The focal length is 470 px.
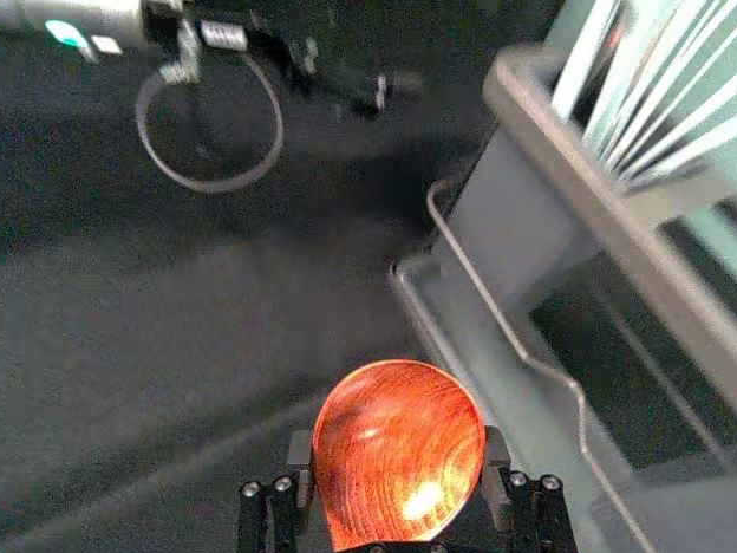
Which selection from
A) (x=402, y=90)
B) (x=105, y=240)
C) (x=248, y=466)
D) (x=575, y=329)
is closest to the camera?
(x=248, y=466)

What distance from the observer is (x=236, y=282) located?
0.292m

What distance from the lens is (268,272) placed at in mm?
300

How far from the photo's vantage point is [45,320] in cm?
25.6

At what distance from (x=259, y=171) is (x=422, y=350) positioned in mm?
173

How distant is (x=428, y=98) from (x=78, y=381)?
1.163 feet

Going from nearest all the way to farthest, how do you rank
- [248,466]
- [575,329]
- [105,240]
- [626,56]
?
[626,56] < [248,466] < [105,240] < [575,329]

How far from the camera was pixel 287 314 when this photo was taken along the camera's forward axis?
28.9cm

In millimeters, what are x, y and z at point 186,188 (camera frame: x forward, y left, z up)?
(318, 126, 61)

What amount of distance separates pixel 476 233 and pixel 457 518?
152mm

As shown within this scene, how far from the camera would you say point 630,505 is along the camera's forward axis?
195 mm

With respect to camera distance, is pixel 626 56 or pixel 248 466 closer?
pixel 626 56

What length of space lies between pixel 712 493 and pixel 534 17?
782 millimetres

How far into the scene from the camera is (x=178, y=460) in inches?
9.26

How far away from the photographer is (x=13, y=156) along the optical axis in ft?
1.000

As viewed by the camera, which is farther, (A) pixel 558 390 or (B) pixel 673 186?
(A) pixel 558 390

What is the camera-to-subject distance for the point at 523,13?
2.462 feet

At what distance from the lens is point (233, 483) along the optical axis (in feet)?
0.771

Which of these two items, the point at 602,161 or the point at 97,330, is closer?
the point at 602,161

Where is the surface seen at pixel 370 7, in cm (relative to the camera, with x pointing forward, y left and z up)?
(49.0, -0.2, 28.6)

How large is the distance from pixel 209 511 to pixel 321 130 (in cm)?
27.8

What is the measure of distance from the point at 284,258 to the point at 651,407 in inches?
10.34

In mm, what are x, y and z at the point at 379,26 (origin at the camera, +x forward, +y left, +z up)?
(476, -12, 258)
